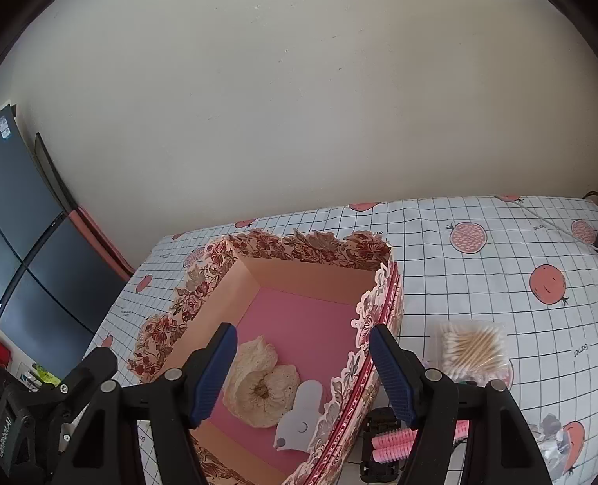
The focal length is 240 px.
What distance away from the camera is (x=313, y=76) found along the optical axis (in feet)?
1.209

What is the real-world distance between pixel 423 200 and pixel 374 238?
0.264 meters

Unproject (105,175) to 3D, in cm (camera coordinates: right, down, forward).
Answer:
(-84.9, -31.7, 77.6)

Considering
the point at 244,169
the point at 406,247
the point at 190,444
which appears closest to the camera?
the point at 190,444

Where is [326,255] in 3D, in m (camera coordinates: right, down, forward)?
(0.029, 0.013, 0.254)

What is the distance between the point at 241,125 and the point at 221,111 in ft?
0.204

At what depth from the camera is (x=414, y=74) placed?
0.305 metres

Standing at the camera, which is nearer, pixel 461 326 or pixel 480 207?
pixel 461 326

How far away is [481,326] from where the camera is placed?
0.179 m

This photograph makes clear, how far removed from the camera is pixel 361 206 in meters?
0.449

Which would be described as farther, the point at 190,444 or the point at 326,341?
the point at 326,341

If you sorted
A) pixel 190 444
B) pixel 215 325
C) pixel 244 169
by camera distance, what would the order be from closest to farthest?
pixel 190 444, pixel 215 325, pixel 244 169

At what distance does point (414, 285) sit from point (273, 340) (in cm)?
19.9

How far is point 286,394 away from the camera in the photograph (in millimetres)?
217

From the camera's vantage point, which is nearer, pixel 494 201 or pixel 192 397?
pixel 192 397

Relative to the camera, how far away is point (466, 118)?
1.036 feet

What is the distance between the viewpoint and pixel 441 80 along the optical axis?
29.1 cm

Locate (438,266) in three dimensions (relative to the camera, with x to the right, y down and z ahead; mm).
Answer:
(188, 30, 286)

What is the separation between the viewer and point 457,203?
353 millimetres

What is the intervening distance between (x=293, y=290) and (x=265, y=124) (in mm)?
352

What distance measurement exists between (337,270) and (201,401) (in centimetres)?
21.3

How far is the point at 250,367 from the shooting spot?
0.750 ft

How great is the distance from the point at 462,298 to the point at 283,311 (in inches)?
9.58
